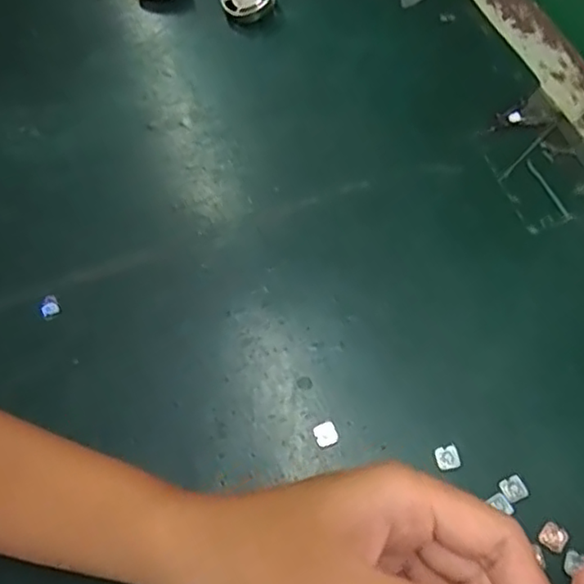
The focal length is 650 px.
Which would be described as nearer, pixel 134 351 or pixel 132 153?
pixel 134 351

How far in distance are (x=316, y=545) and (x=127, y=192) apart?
0.245 m

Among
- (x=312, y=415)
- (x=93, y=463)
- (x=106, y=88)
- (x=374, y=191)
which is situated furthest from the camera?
(x=106, y=88)

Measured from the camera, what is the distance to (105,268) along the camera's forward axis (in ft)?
1.177

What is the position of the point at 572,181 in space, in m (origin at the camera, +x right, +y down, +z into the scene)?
(0.160, -0.063, 0.369)

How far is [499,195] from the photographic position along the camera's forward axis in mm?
366

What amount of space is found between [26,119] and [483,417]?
329 millimetres

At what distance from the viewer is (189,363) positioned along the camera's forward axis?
0.332 m

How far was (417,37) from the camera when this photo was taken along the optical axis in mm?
435

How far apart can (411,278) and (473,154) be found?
9.5 cm

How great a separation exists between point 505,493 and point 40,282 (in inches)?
10.25

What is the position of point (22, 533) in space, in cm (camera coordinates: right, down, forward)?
(-10.4, 9.3, 24.9)

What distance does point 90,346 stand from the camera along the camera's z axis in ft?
1.105

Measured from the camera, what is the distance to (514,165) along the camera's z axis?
1.236 ft

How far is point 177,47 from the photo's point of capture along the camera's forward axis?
1.460 feet

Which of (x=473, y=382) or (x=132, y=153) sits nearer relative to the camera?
(x=473, y=382)

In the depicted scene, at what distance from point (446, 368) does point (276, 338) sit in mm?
86

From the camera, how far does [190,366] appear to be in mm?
331

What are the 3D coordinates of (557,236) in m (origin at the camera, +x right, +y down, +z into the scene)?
(0.143, -0.030, 0.349)

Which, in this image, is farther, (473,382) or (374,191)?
(374,191)

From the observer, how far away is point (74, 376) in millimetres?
329

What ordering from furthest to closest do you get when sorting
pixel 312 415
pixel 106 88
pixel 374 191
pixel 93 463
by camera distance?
pixel 106 88, pixel 374 191, pixel 312 415, pixel 93 463

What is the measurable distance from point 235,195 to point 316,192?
4.8 cm
